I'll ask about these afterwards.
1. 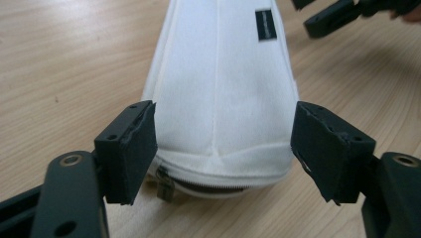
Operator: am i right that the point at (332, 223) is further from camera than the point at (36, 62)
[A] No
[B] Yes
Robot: A
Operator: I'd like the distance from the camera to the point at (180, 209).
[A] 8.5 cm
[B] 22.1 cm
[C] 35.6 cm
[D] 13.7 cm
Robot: D
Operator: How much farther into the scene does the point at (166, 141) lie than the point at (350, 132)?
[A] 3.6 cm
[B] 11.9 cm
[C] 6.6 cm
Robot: C
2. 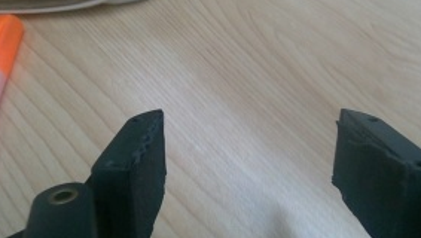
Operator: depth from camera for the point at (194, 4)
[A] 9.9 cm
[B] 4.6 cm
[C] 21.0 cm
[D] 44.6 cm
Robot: C
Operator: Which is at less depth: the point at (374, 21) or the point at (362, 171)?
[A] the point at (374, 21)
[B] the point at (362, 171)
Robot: B
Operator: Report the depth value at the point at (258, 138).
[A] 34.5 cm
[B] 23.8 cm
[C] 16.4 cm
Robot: C
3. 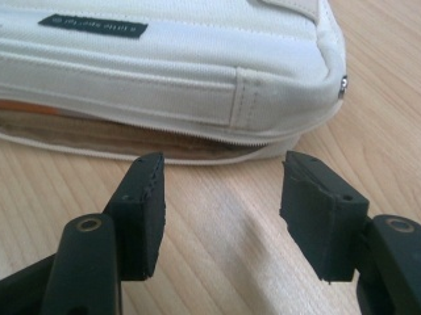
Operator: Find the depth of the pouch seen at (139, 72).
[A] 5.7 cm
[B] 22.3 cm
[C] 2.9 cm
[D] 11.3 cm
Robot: D
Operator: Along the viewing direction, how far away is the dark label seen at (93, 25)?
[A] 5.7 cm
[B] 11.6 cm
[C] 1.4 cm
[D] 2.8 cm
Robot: B
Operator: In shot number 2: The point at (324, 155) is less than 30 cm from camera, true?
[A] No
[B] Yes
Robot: B
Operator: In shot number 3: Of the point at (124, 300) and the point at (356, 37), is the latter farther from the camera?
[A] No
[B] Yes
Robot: B
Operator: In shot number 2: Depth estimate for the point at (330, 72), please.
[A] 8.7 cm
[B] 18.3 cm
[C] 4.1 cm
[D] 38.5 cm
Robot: B
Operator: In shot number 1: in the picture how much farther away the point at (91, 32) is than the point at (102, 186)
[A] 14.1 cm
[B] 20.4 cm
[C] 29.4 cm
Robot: A
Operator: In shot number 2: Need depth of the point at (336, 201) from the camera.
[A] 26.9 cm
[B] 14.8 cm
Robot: B
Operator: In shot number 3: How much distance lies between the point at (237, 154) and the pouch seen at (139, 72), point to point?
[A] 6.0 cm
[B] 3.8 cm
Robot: A
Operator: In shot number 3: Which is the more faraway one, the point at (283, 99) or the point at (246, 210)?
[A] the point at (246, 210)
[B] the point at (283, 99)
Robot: A
